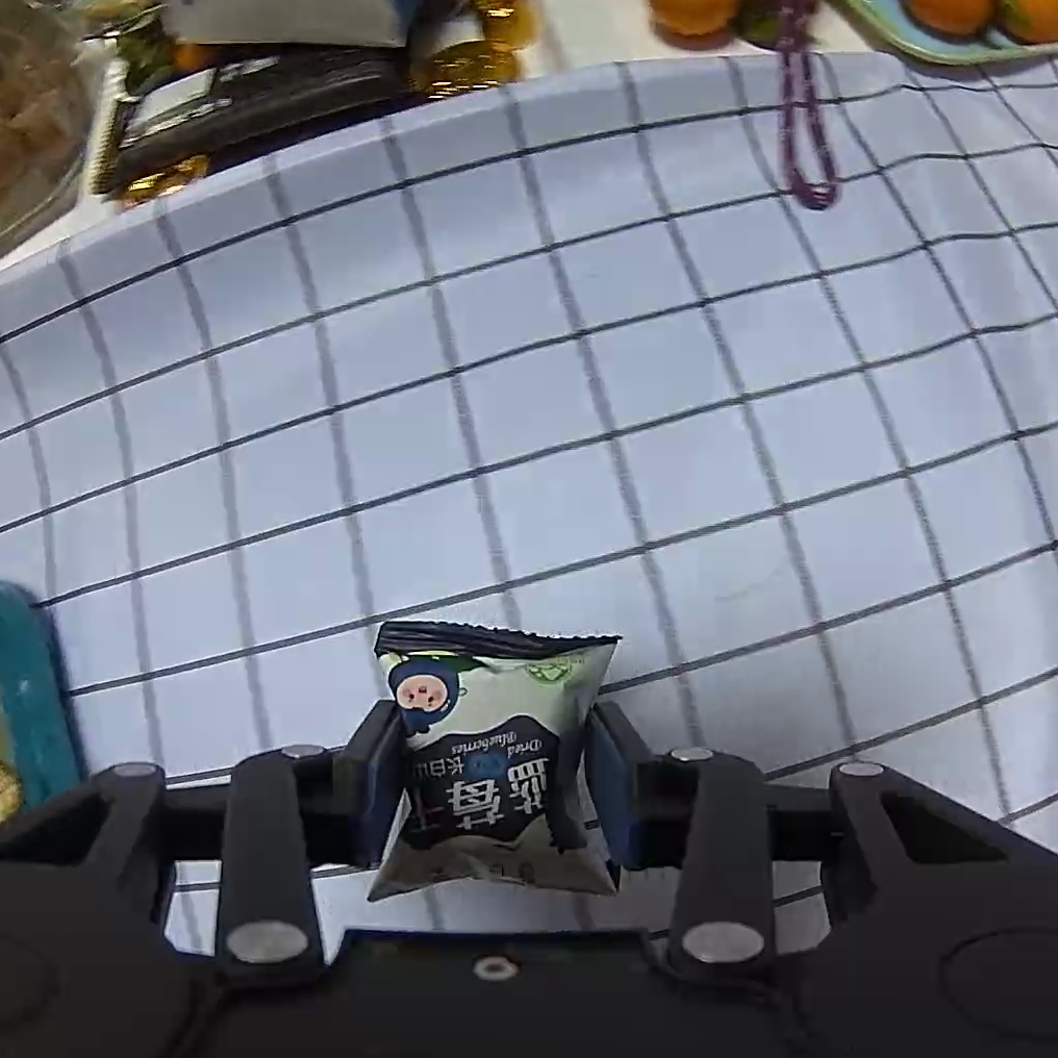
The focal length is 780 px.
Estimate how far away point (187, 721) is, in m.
0.23
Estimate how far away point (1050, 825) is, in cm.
17.3
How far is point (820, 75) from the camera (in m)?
0.24
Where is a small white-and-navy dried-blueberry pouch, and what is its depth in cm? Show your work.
Pixel: (498, 754)
Opposite edges: (492, 879), (496, 629)
Span in pixels = sqrt((496 - 492)^2 + (879 - 629)^2) = 250 px
True span: about 4.7 cm
Distance from the camera = focal length * true span / span in pixels = 780 * 4.7 / 250 = 14.7 cm
